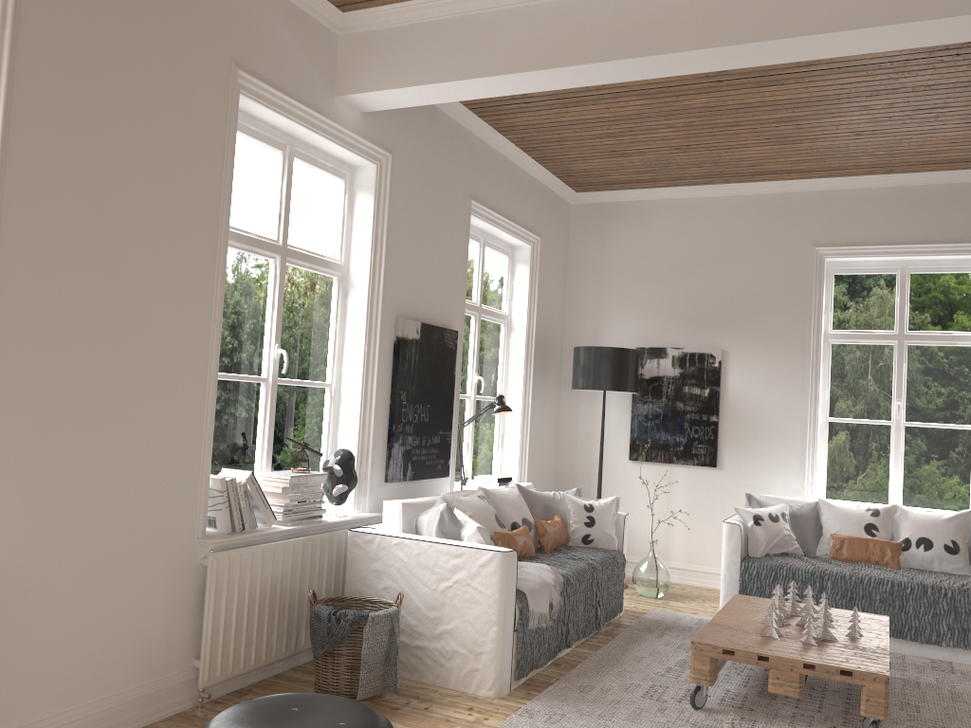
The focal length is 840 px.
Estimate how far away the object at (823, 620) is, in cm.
383.3
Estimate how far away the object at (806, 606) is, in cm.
407.7
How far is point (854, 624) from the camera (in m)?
3.88
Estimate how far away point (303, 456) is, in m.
3.96
